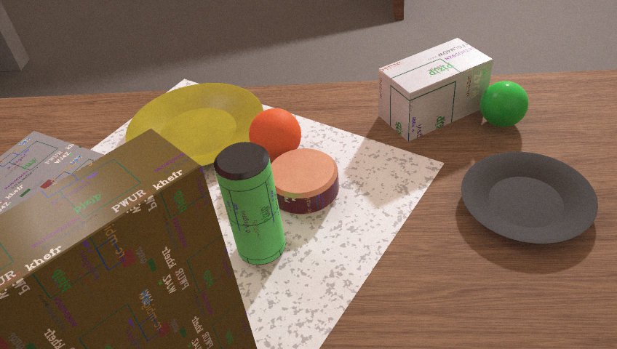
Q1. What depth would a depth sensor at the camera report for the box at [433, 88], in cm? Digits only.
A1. 68.1

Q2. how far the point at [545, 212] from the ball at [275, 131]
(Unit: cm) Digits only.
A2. 32.0

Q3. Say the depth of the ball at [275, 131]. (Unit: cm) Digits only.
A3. 66.8

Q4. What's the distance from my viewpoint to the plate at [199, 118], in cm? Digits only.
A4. 79.2

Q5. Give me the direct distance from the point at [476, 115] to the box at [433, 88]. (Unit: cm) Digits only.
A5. 10.1

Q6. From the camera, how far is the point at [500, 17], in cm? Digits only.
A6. 213.6

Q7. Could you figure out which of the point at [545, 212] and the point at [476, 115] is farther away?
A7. point at [476, 115]

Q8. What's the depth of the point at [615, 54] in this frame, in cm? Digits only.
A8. 187.7

